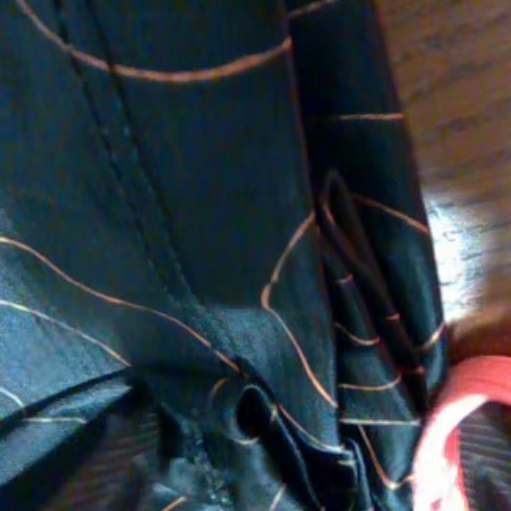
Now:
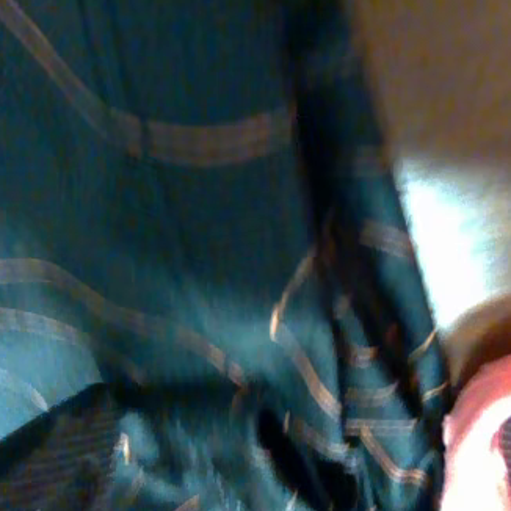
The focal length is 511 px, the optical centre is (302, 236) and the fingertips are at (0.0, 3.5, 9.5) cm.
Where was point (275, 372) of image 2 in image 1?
[263, 359]
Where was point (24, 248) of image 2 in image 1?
out of view
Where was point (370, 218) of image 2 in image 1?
[381, 189]
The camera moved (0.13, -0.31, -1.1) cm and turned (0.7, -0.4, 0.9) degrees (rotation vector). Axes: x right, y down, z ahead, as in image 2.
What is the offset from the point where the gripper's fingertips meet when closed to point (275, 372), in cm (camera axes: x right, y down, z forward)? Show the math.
Same point in image 1: (263, 359)
Lens distortion: small
Without the rotation = (263, 359) rotated by (-0.7, 0.4, -0.9) degrees = (268, 366)
Shift in x = 268 - 275 = -7 px, too small to triangulate
Estimated depth ≈ 8.8 cm
Right of the camera = (x - centre x) · depth / focal length = (275 - 302) · 8.8 / 511 = -0.5 cm
Down from the camera = (y - centre y) · depth / focal length = (372 - 236) · 8.8 / 511 = 2.3 cm
Offset = (right, down, depth) - fingertips = (-0.5, 2.3, 8.8) - (0.0, 3.5, 9.5) = (-0.5, -1.2, -0.7) cm
Would closing now pinch that exact spot? maybe
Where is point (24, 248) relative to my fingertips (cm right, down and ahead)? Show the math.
Same point in image 1: out of view, so can't triangulate
Estimated depth ≈ 7.9 cm
Right of the camera = (x - centre x) · depth / focal length = (24 - 302) · 7.9 / 511 = -4.3 cm
Down from the camera = (y - centre y) · depth / focal length = (248 - 236) · 7.9 / 511 = 0.2 cm
Offset = (right, down, depth) - fingertips = (-4.3, 0.2, 7.9) - (0.0, 3.5, 9.5) = (-4.3, -3.3, -1.6) cm
Would closing now pinch that exact spot? no
